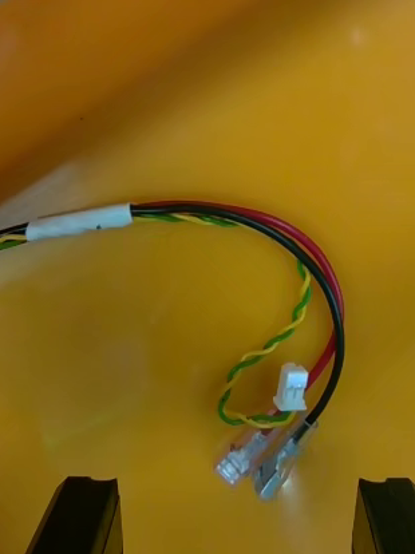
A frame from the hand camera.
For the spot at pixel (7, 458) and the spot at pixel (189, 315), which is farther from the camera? spot at pixel (7, 458)
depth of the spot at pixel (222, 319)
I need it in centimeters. 11.9
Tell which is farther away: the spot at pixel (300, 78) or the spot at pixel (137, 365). spot at pixel (137, 365)
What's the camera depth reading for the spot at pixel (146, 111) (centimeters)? 10.3
